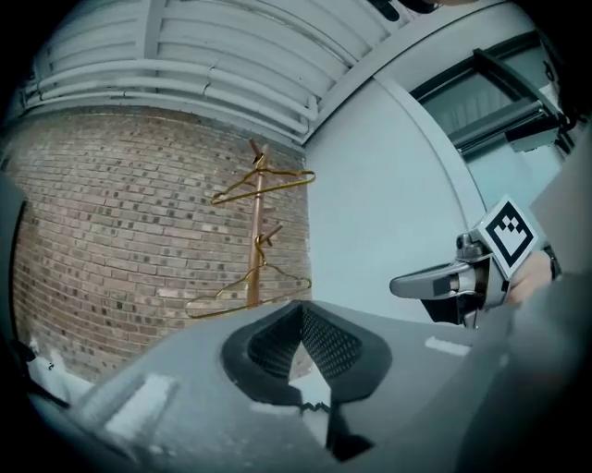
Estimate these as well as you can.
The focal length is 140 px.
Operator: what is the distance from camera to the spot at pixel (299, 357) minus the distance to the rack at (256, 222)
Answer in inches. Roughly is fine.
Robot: 18in.
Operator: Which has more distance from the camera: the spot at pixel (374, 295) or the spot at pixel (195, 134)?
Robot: The spot at pixel (195, 134).
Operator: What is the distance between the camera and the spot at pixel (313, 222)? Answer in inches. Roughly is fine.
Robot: 46in.
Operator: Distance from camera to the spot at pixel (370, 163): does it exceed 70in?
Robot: No.
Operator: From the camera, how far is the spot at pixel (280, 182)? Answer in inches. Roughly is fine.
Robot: 46in.
